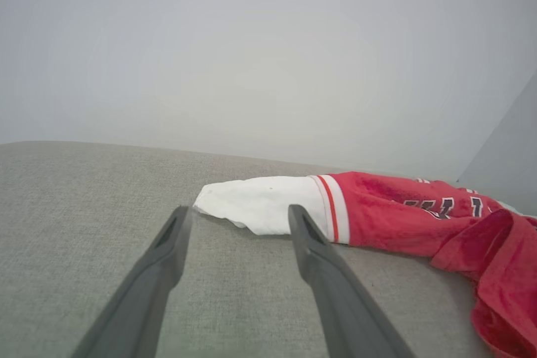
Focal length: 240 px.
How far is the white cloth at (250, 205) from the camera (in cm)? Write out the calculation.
Physical size ≈ 12.3 cm
Edge pixels: (193, 205), (324, 205)
Apparent size = 324 - 193 = 131 px
Depth = focal length × physical size / apparent size = 240 × 12.3 / 131 = 22.5 cm
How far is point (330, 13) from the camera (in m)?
0.432
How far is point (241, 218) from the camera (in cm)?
22.2
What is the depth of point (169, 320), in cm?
16.0
